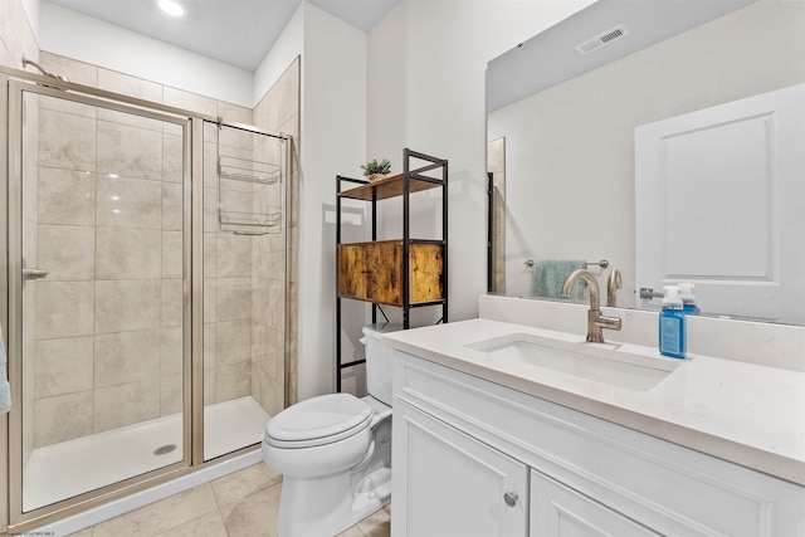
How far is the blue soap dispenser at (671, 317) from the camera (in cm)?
81.9
